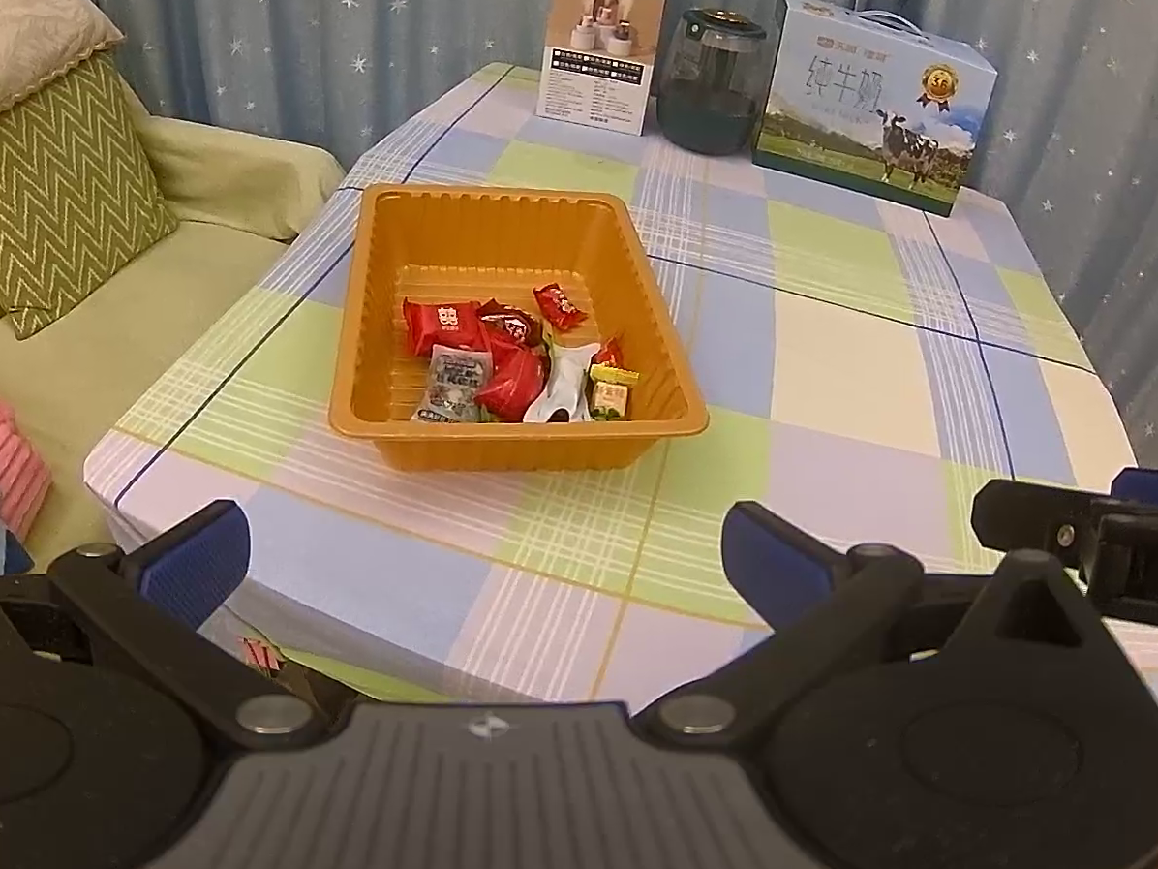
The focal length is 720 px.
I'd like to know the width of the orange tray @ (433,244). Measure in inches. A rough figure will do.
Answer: 8 inches
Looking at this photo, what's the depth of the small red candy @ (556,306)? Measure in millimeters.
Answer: 554 millimeters
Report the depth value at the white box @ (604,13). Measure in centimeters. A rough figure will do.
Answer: 78 centimeters
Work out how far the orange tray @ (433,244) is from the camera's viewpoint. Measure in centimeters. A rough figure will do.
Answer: 60 centimeters
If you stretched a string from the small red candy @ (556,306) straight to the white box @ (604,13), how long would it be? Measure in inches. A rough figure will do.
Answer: 17 inches
